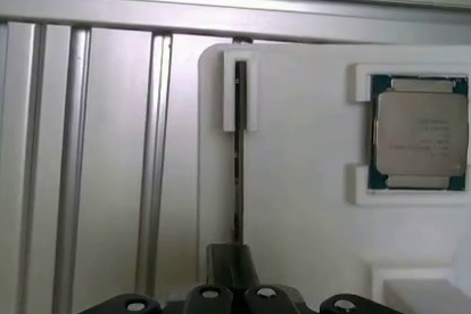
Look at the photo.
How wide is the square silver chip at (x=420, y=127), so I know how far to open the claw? About 4.2 cm
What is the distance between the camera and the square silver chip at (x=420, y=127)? About 20.0 cm
